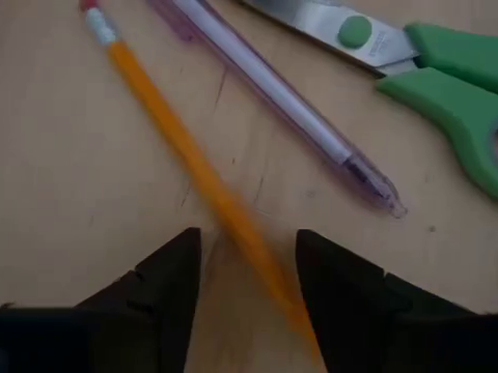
**Suppose someone at the camera is told the green-handled scissors at (469,94) is rightward of the orange pencil at (200,173). Were they told the truth?**
yes

**In Hebrew reading order, which of the green-handled scissors at (469,94) or the orange pencil at (200,173) would be read last?**
the orange pencil

**If the photo were read like a map with north at the top, which of the green-handled scissors at (469,94) or the orange pencil at (200,173) would be further south?**
the orange pencil

**Sweeping upward from the bottom border of the picture, would the orange pencil at (200,173) be reached before the green-handled scissors at (469,94)?**
yes

